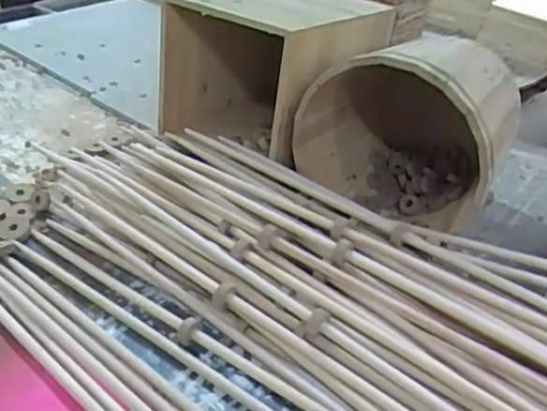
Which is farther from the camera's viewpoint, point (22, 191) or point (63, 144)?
point (63, 144)

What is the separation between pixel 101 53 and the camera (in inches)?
46.11

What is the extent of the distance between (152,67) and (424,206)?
61.8cm

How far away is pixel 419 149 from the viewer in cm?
83.5

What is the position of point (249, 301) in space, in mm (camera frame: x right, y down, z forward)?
(-23, 92, 545)

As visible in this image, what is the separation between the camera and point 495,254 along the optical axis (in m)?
0.587

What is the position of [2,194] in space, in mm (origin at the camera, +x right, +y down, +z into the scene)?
(-342, -14, 721)

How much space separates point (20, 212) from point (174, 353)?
296 mm

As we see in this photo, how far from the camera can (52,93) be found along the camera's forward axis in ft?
3.254

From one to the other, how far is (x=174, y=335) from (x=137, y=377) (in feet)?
0.211

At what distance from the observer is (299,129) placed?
2.215ft

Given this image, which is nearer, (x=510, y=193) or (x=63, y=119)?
(x=510, y=193)

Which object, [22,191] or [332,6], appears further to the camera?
[332,6]

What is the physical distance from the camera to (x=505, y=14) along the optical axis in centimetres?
232.7

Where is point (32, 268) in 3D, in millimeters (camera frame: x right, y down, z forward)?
(-258, 68, 612)

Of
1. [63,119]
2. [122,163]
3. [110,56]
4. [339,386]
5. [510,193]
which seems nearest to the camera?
[339,386]

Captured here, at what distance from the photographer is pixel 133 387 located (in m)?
0.496

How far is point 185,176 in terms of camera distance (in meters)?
0.650

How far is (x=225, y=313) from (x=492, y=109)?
348 mm

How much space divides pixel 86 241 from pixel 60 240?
0.106 feet

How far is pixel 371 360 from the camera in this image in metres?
0.495

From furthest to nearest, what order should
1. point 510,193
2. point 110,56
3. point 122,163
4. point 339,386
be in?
point 110,56 > point 510,193 > point 122,163 > point 339,386
